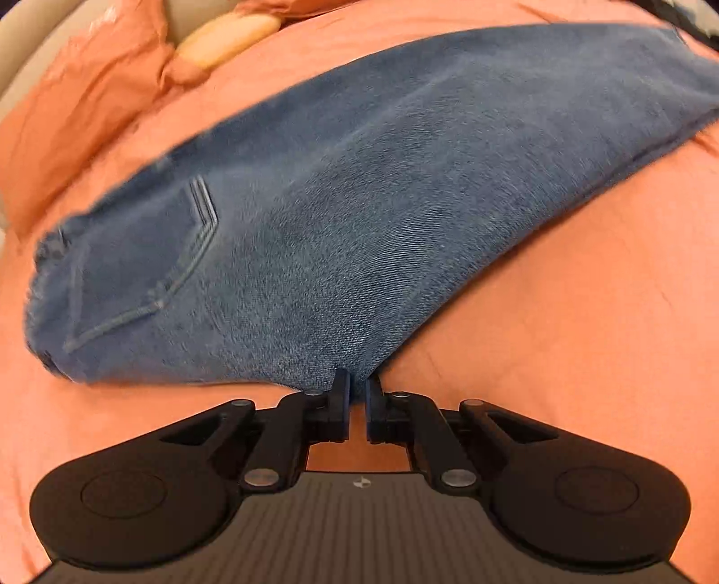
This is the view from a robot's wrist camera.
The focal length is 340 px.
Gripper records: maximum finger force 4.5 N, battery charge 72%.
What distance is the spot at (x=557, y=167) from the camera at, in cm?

15.9

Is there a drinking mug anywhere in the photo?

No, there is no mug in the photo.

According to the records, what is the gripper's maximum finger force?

The gripper's maximum finger force is 4.5 N.

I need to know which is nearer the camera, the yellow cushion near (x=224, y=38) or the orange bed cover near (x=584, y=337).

orange bed cover

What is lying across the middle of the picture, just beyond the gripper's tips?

It is a folded pair of blue jeans.

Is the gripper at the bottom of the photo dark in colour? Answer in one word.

Yes

